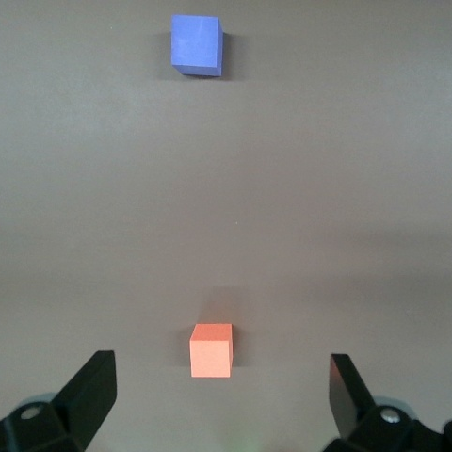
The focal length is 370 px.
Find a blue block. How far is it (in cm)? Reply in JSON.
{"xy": [196, 35], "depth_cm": 46.4}
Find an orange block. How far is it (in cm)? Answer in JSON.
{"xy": [211, 343], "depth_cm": 55.5}
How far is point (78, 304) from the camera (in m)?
0.606
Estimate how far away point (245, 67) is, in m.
0.523
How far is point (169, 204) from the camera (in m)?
0.567
